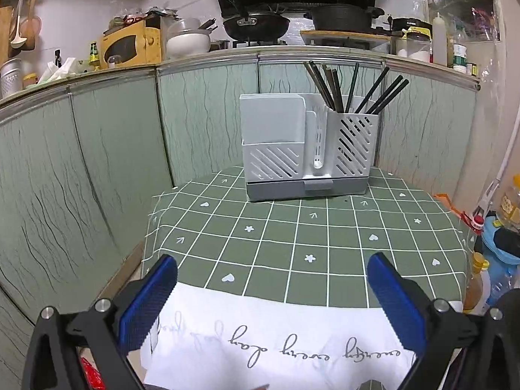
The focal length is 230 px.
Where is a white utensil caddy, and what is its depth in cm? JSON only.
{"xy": [302, 149], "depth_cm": 38.3}
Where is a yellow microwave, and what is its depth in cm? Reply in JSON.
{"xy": [136, 43], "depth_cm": 87.0}
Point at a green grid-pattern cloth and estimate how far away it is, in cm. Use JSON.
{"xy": [307, 251], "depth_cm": 31.1}
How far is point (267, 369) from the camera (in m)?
0.170
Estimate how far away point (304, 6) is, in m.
0.988
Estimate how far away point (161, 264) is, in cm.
9.6
